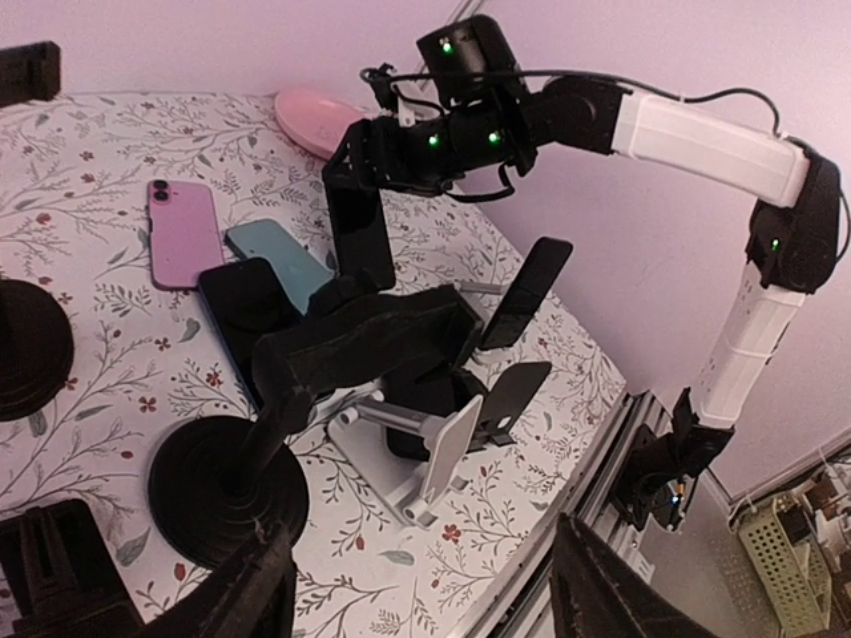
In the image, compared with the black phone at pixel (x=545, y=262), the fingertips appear lower.
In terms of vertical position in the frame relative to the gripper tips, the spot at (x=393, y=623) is further down.
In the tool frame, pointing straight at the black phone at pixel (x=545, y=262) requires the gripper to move down.
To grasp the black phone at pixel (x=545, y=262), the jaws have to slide right.
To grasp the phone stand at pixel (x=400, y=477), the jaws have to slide left.
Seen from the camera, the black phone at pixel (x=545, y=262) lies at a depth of 46.7 centimetres.
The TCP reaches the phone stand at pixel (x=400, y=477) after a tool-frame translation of 1.8 centimetres left, 18.7 centimetres down and 20.0 centimetres forward.
